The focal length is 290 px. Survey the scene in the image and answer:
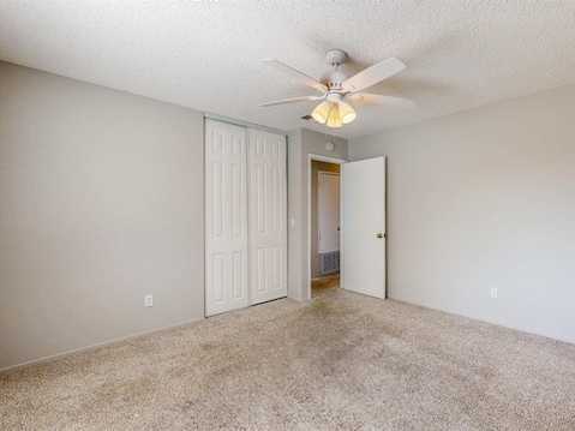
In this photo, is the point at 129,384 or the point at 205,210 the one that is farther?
the point at 205,210

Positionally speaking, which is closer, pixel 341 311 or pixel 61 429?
pixel 61 429

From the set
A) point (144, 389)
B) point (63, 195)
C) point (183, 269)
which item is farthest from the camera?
point (183, 269)

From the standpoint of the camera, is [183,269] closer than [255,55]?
No

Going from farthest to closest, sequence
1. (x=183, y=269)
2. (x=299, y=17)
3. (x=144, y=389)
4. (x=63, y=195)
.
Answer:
(x=183, y=269) > (x=63, y=195) > (x=144, y=389) > (x=299, y=17)

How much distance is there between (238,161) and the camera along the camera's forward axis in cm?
384

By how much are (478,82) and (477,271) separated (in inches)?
78.3

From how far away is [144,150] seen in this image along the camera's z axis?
3.15m

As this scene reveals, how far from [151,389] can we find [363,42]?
282 centimetres

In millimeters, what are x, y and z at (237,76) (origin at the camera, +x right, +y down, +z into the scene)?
(-408, -1192, 2602)

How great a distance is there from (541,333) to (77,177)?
4.54 meters

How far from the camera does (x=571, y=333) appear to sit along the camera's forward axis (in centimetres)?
239

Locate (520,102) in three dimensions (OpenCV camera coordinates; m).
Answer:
(2.37, -1.15, 2.71)

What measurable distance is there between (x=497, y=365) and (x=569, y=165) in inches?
75.9

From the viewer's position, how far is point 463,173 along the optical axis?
10.5 feet

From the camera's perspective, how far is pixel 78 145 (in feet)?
9.27

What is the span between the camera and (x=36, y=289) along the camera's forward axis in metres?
2.66

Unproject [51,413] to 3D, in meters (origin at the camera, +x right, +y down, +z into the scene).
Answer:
(-1.43, 1.22, 2.03)

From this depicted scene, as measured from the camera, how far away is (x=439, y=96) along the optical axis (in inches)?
110

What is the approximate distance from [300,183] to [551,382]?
10.5 ft

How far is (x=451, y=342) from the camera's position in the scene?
101 inches

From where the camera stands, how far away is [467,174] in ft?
10.4

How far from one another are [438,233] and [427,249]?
25 centimetres
